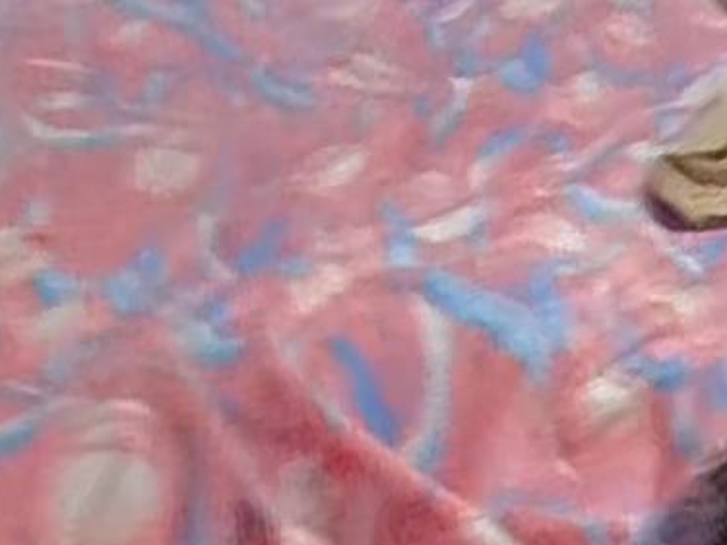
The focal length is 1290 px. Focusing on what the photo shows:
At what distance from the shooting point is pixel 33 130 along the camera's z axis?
3.488 ft

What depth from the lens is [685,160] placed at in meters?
1.017

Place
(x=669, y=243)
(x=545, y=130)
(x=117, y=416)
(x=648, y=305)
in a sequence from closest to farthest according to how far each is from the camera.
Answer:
(x=117, y=416), (x=648, y=305), (x=669, y=243), (x=545, y=130)

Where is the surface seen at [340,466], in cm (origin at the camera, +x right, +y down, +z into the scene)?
(-1.2, 10.1, 67.7)

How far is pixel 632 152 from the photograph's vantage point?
3.397 feet

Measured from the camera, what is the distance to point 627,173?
1007 millimetres

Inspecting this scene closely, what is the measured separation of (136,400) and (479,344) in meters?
0.204

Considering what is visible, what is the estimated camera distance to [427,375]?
0.725 metres

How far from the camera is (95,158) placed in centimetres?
108.0

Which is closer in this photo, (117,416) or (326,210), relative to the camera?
(117,416)

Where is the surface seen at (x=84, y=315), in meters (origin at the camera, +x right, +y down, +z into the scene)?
(-0.179, 0.027, 0.836)

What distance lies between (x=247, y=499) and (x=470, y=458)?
0.419 ft

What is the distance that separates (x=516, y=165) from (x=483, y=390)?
1.012 ft

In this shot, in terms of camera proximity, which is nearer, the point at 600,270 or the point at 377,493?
the point at 377,493

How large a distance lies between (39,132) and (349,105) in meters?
0.265

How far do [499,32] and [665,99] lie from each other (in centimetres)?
20.4

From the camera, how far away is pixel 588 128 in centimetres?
107.7

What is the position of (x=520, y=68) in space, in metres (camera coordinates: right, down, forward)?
(0.143, -0.185, 1.164)

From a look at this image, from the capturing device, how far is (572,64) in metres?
1.179

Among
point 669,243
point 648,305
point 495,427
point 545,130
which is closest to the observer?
point 495,427

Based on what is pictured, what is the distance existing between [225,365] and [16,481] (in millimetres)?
124

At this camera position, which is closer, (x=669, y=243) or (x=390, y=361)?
(x=390, y=361)

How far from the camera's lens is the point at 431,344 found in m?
0.736
